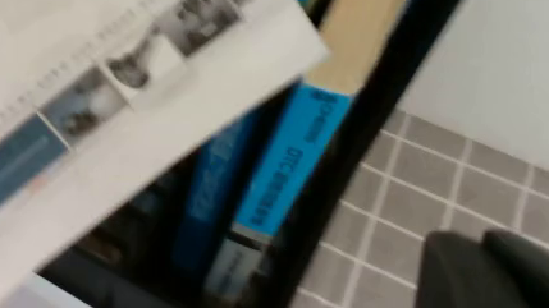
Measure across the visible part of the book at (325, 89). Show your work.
Physical span ≈ 1.9 cm
Endpoints: (303, 78), (351, 102)
Apparent span = sqrt((351 - 303)^2 + (102 - 78)^2) = 54 px
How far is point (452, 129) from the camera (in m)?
0.601
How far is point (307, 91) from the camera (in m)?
0.287
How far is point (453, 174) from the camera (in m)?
0.575
